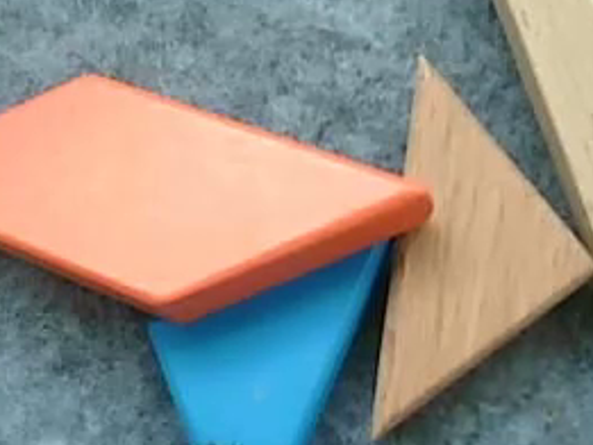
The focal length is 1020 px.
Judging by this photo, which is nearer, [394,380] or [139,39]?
[394,380]

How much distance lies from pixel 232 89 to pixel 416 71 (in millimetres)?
24

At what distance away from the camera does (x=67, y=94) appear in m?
0.130

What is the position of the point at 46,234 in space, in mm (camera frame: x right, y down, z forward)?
(-30, 2, 123)

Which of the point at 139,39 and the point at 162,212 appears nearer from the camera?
the point at 162,212

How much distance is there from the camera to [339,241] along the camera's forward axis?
11.8cm

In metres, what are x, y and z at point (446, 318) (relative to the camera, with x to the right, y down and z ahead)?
(0.018, 0.011, 0.120)

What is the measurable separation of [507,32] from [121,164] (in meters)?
0.050

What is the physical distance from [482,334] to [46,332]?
0.190 feet

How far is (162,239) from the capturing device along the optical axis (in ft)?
0.392

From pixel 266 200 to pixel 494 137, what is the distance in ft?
0.110

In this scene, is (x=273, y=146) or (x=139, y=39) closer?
(x=273, y=146)

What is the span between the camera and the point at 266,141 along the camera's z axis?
0.121 m

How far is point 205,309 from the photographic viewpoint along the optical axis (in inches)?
4.66

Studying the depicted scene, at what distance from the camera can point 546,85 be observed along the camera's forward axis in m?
0.128

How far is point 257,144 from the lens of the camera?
121 mm

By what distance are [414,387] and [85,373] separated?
45 mm

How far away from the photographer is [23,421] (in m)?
0.135

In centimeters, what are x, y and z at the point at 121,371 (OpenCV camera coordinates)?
(-2.3, 2.0, 13.4)

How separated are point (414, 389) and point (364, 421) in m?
0.012

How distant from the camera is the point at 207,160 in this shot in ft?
0.400
